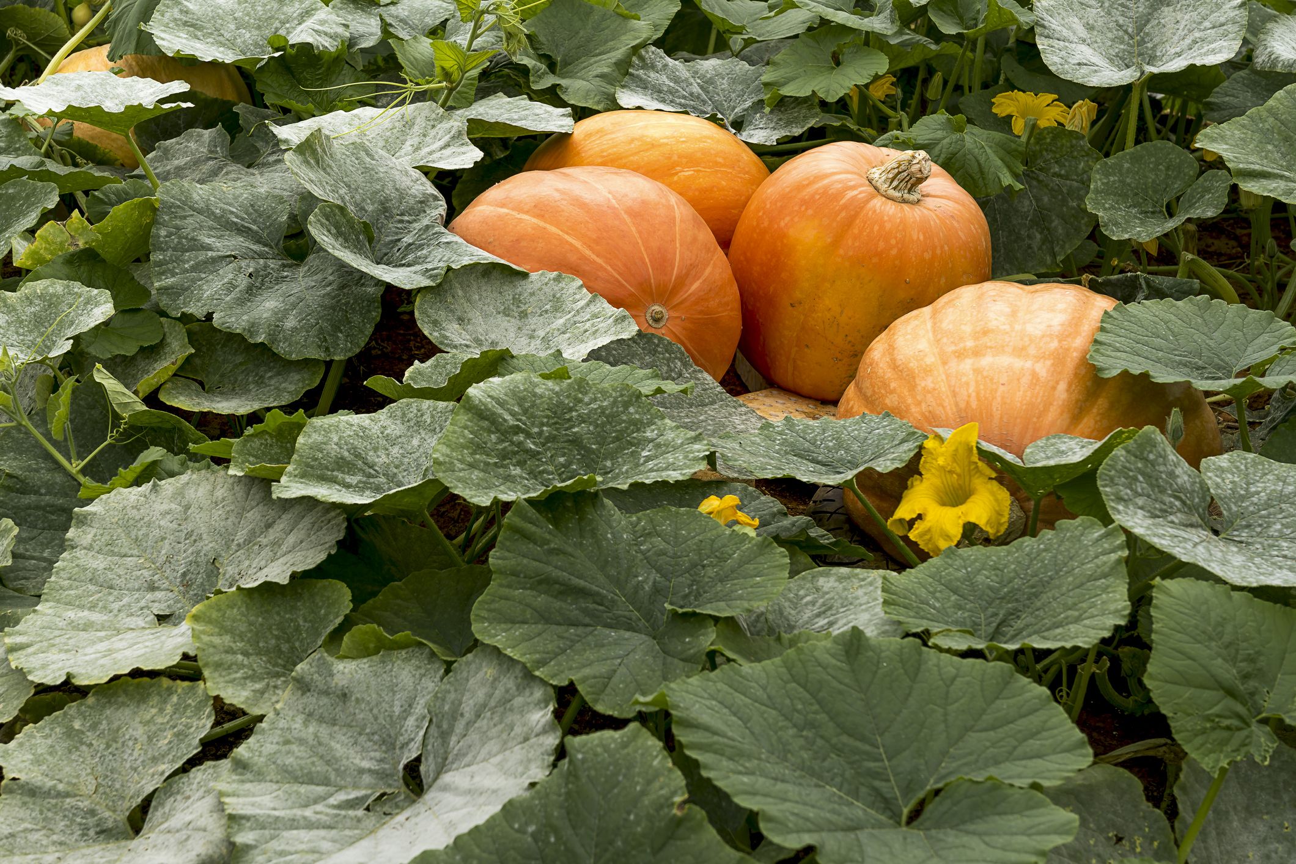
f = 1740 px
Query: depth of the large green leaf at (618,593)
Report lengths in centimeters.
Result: 115.7
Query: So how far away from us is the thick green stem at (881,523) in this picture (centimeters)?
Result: 129.9
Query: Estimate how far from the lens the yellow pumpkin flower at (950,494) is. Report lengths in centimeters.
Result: 130.3
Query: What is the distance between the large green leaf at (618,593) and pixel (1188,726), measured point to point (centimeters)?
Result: 36.9
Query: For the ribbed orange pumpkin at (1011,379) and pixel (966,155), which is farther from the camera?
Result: pixel (966,155)
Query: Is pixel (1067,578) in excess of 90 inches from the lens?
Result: no
